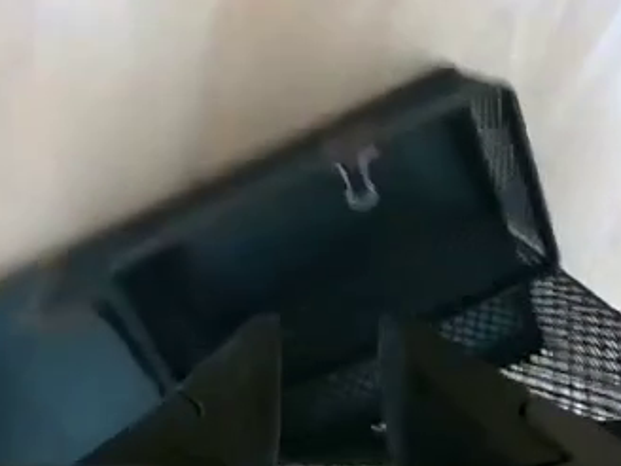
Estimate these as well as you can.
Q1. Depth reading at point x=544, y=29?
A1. 0.180 m.

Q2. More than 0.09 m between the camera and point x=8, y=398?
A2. Yes.

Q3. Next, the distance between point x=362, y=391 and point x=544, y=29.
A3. 0.118 m.

